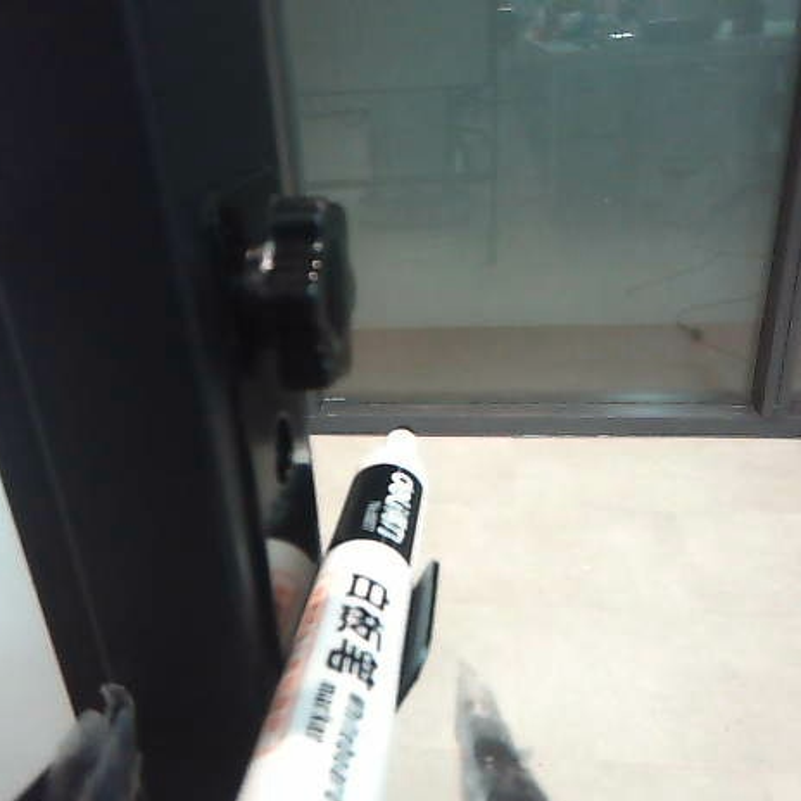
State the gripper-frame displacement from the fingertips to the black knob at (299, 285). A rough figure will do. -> 0 cm right, then 5 cm up, then 2 cm forward
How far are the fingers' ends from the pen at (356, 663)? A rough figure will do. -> 1 cm
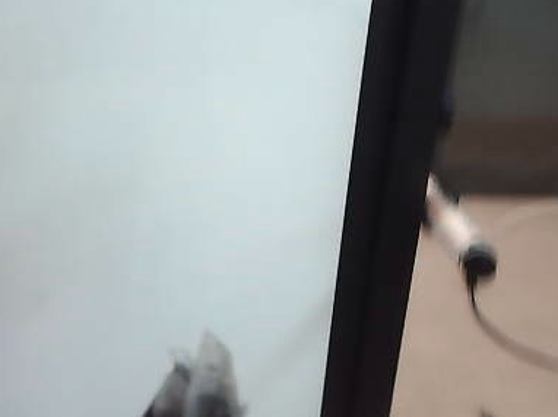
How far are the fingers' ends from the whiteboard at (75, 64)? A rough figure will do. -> 23 cm
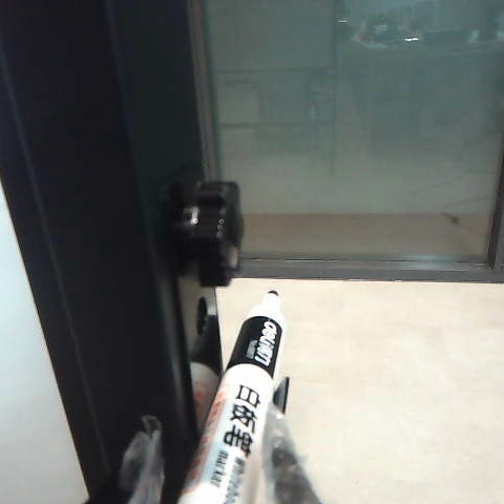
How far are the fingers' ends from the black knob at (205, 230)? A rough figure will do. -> 4 cm
